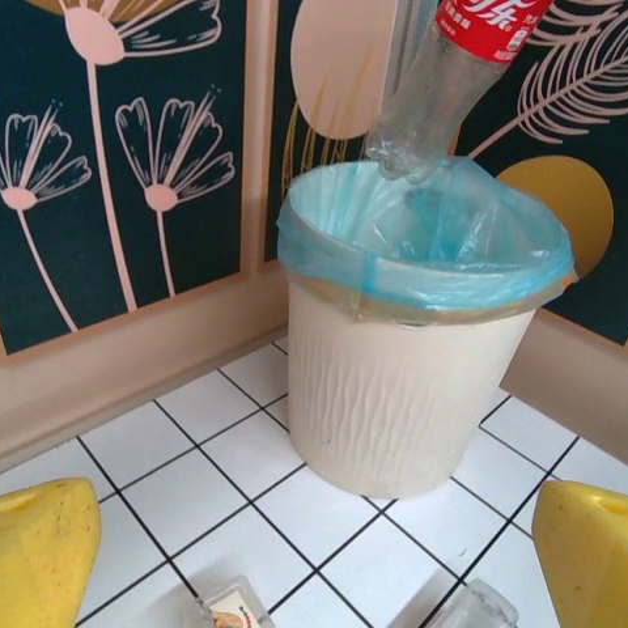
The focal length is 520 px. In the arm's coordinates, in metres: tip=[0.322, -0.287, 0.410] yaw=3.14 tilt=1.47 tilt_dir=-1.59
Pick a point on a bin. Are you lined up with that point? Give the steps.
Bin: pixel (397, 378)
Spot straight below the gripper: below the picture
Error right in the picture: about 0.096 m
Error up in the picture: about 0.295 m
Picture right, in the arm's axes = (cos(yaw), sin(yaw)) = (cos(3.14), sin(3.14)) = (-1.000, 0.002)
Picture up, in the arm's axes = (-sin(yaw), cos(yaw)) = (-0.002, -1.000)
Move = error right * picture right + error up * picture up = 0.096 * (-1.000, 0.002) + 0.295 * (-0.002, -1.000) = (-0.097, -0.295) m
New position = tip + move = (0.322, -0.287) + (-0.097, -0.295) = (0.225, -0.582) m
Distance to move = sqrt((-0.097)^2 + (-0.295)^2) = 0.311 m
Lined up (within 0.02 m)? 0.311 >= 0.02, so no
